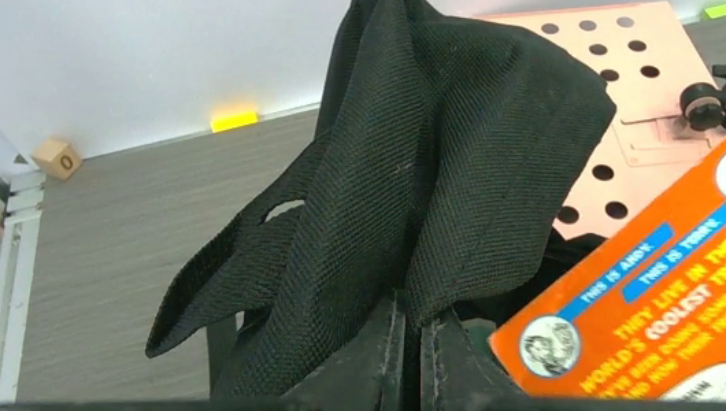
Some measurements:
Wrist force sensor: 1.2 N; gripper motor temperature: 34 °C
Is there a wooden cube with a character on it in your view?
Yes, on the left
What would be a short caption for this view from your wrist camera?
Dark fabric above a grey surface
How much distance separates the camera from the point at (444, 137) in cm?
About 14.6 centimeters.
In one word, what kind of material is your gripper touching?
Fabric
Find the depth of point (69, 284). Answer in cm.
About 58.0 centimeters.
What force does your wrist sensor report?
1.2 N
Between point (434, 32) and point (58, 360), which is at greater depth?
Point (58, 360).
